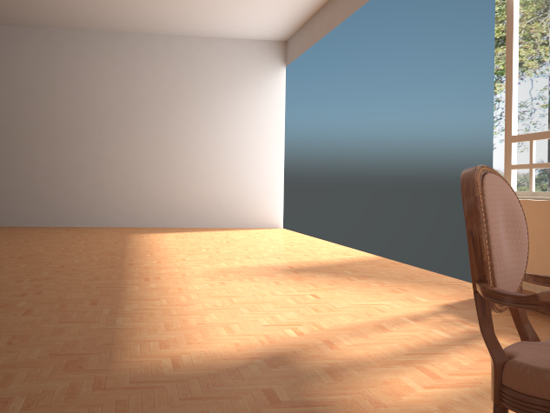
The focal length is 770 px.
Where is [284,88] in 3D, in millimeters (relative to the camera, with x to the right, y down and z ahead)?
(205, -2528, 16399)

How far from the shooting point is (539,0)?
5811 mm

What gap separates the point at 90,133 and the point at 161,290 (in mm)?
10019

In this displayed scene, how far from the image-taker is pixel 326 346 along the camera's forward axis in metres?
4.21

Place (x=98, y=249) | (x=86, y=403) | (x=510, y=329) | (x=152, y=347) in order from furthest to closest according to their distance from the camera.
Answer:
(x=98, y=249)
(x=510, y=329)
(x=152, y=347)
(x=86, y=403)

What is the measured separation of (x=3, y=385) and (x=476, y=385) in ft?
6.70

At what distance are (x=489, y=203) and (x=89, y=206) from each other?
1437 cm

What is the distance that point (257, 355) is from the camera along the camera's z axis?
3970 millimetres

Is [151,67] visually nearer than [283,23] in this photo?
No

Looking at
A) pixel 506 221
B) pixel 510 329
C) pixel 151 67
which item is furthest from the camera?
pixel 151 67

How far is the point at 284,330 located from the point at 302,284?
7.35ft

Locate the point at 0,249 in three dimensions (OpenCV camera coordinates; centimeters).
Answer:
(-357, 55, 1013)

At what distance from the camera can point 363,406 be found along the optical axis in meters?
3.06

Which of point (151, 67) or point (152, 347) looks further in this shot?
point (151, 67)

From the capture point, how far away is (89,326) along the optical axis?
4.71 meters

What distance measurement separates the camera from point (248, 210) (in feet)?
53.5

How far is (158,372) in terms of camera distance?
357cm

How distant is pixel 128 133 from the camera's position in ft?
52.0

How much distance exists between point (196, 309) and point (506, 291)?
3.68 metres

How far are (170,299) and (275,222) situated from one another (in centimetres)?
1060

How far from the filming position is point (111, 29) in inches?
613

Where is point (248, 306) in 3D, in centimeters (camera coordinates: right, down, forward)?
(-19, 72, 558)
